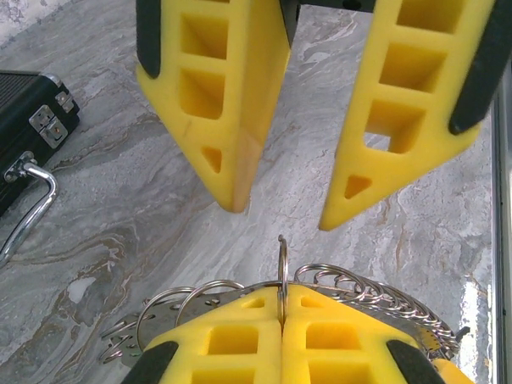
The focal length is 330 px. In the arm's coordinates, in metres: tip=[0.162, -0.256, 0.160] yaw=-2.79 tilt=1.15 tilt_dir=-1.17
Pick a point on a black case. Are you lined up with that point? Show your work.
Black case: pixel (38, 108)
Where the gripper would land, going straight down: below the image
Error right in the image ~ -0.250 m
Error up in the image ~ 0.232 m
Image right, in the arm's axes = (cos(yaw), sin(yaw)) = (cos(-2.79), sin(-2.79)) = (-0.939, -0.344)
Image up, in the arm's axes = (-sin(yaw), cos(yaw)) = (0.344, -0.939)
Move = error right * image right + error up * image up = -0.250 * (-0.939, -0.344) + 0.232 * (0.344, -0.939) = (0.315, -0.132) m
Goal = tip + move = (0.162, -0.256) + (0.315, -0.132) = (0.477, -0.388) m
Length of the move = sqrt(0.315**2 + (-0.132)**2) = 0.342 m
Lined up (within 0.02 m)? 0.342 >= 0.02, so no
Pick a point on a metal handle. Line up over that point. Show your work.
Metal handle: pixel (27, 168)
Where the gripper would land, going straight down: below the image
Error right in the image ~ -0.250 m
Error up in the image ~ 0.175 m
Image right, in the arm's axes = (cos(yaw), sin(yaw)) = (cos(-2.79), sin(-2.79)) = (-0.939, -0.344)
Image up, in the arm's axes = (-sin(yaw), cos(yaw)) = (0.344, -0.939)
Move = error right * image right + error up * image up = -0.250 * (-0.939, -0.344) + 0.175 * (0.344, -0.939) = (0.295, -0.078) m
Goal = tip + move = (0.162, -0.256) + (0.295, -0.078) = (0.457, -0.334) m
Length of the move = sqrt(0.295**2 + (-0.078)**2) = 0.305 m
Lined up to begin with (within 0.02 m)? 0.305 >= 0.02, so no
